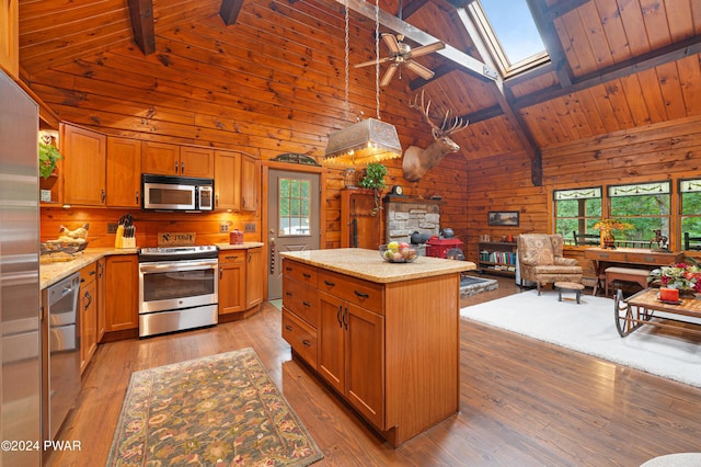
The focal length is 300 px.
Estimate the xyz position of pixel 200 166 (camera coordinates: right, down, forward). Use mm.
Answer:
(-1922, -866, 3826)

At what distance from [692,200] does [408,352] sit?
6.15 meters

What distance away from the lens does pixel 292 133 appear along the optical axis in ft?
16.5

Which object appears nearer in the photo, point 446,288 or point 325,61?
point 446,288

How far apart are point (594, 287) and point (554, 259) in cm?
76

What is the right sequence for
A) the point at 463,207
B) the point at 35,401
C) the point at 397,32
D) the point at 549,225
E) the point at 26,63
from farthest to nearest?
the point at 463,207, the point at 549,225, the point at 397,32, the point at 26,63, the point at 35,401

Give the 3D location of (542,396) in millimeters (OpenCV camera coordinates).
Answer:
(1383, 1170, 2141)

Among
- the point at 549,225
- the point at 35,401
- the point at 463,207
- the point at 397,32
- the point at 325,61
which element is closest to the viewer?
the point at 35,401

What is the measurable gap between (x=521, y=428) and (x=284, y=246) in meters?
3.96

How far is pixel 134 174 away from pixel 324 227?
2.86 metres

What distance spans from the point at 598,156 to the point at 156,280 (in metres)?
7.59

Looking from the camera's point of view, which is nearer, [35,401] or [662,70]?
[35,401]

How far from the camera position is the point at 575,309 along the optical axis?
4.19m

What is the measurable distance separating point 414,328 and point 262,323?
257 cm

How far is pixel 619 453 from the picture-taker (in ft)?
5.21

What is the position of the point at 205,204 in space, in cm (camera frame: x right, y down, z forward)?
(-185, -37, 379)

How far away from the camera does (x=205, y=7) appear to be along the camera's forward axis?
402 cm

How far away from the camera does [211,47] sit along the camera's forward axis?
4.32m

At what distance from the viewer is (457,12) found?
16.6ft

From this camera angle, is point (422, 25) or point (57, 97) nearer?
point (57, 97)

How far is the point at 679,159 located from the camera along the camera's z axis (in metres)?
4.85

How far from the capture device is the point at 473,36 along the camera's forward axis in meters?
5.29

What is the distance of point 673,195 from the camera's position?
4922 millimetres
